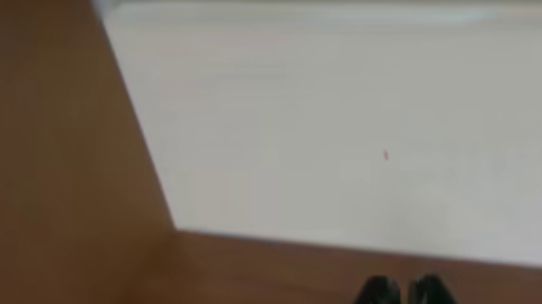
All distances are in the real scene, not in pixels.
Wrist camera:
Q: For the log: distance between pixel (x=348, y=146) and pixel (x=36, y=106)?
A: 0.350 m
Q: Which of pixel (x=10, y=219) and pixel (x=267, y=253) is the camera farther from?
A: Pixel (x=267, y=253)
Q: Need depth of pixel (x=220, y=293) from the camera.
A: 0.878 m
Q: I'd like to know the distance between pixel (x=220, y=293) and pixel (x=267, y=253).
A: 0.086 m
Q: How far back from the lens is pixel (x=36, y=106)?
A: 0.727 m
